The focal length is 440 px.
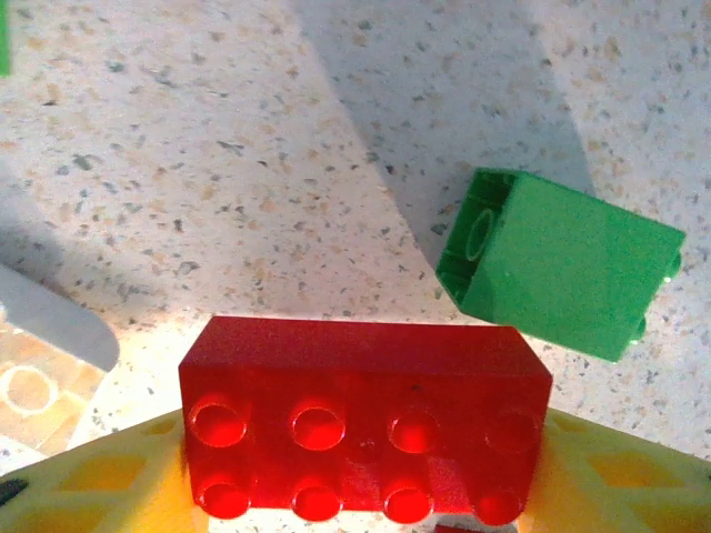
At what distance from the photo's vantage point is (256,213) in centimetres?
11.8

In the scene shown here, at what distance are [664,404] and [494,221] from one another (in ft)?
0.313

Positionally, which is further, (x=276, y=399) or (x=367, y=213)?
(x=367, y=213)

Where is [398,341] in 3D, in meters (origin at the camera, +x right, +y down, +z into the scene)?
(0.008, 0.013, 0.081)

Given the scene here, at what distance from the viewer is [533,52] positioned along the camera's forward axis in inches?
4.26

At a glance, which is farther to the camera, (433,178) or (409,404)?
(433,178)

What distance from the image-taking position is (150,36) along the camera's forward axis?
10.7 centimetres

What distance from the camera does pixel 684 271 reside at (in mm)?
123

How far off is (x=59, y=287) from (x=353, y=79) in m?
0.101

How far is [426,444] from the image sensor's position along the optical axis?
0.072m

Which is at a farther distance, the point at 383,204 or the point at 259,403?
the point at 383,204

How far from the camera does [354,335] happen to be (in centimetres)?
8.2

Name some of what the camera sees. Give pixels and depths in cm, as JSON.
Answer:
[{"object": "green brick", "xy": [556, 262], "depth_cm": 9.0}, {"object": "oblong red brick", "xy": [367, 416], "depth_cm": 7.3}]

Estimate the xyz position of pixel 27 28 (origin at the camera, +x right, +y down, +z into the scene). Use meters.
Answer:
(-0.081, -0.060, 0.107)

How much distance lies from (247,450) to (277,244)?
0.196 feet

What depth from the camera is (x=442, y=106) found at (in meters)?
0.111

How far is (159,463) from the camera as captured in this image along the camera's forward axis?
70 mm

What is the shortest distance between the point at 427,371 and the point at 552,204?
43 millimetres
